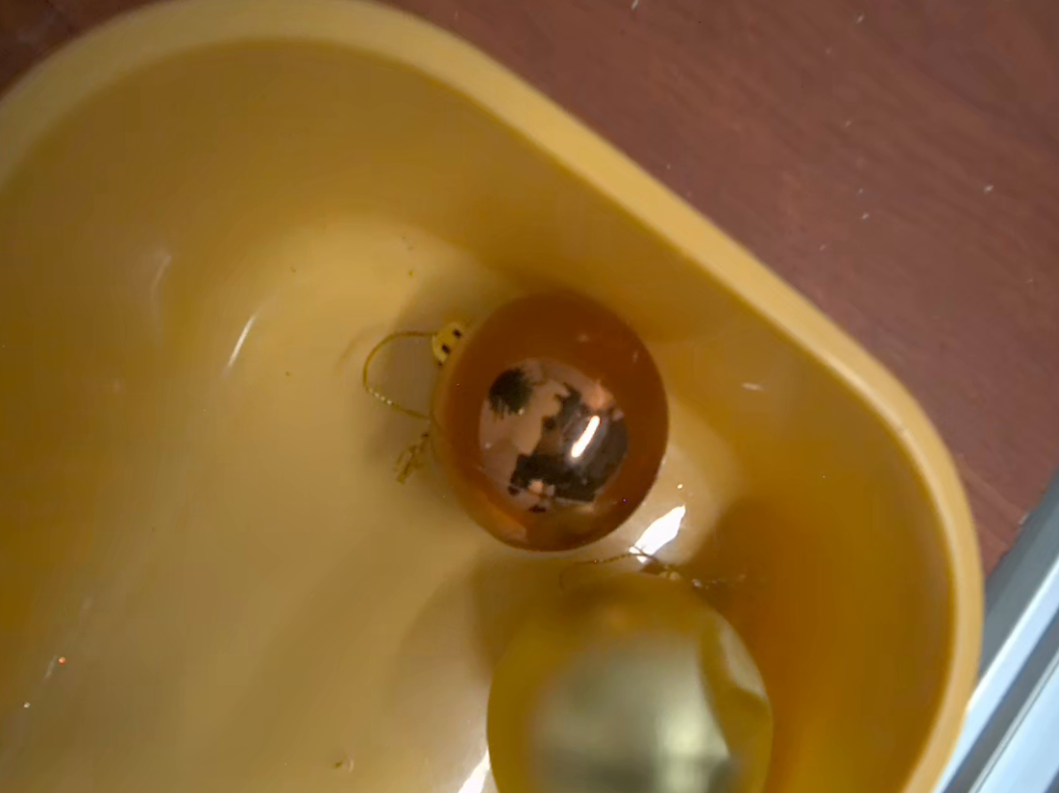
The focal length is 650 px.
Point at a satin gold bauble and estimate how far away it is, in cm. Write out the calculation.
Location: (628, 692)
Endpoints: (495, 779), (761, 684)
Size in the image = √((761 − 495)² + (779 − 684)²) = 282 px
Actual size ≈ 5.5 cm
Depth = focal length × actual size ÷ size in the image = 650 × 5.5 ÷ 282 = 12.7 cm
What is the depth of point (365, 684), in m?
0.16
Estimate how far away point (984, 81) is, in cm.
17.2
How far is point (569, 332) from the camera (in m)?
0.12
